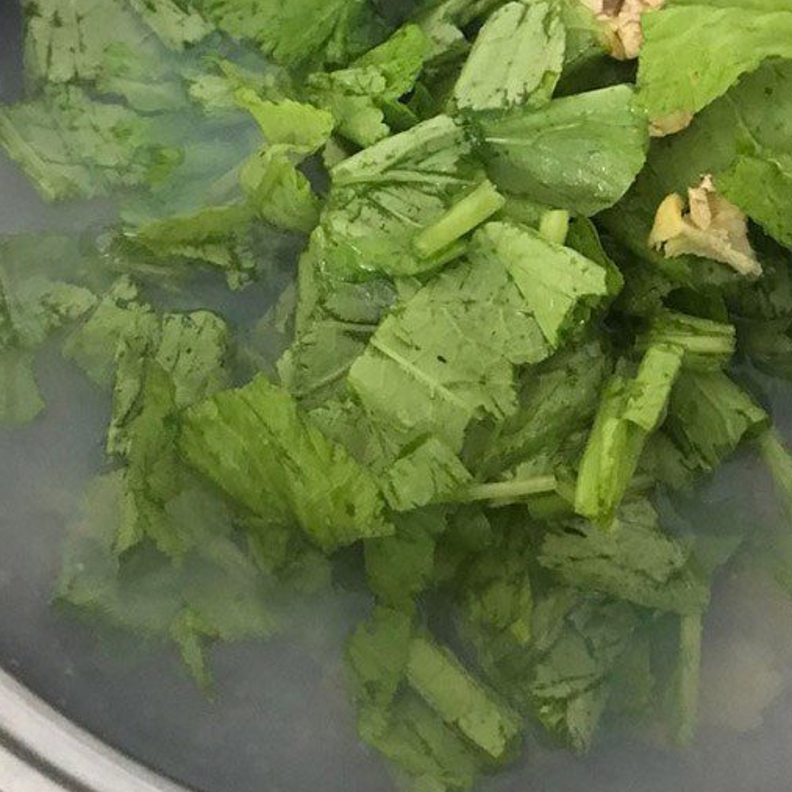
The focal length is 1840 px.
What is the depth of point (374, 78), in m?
0.43
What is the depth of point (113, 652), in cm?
41.4
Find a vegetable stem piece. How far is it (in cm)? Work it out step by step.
Position in the image: (511, 489)
Edges: (464, 495), (555, 483)
Size in the image = sqrt((555 - 464)**2 + (495 - 483)**2) = 92 px
Real size ~ 2.0 cm
Distance = focal length * real size / size in the image = 1840 * 2.0 / 92 = 40.0 cm
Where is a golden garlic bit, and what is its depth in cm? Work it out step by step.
Position in the image: (705, 228)
Edges: (660, 206), (758, 260)
Size in the image = sqrt((758 - 660)**2 + (260 - 206)**2) = 112 px
Real size ~ 2.5 cm
Distance = focal length * real size / size in the image = 1840 * 2.5 / 112 = 41.1 cm
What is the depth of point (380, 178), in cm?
41.9
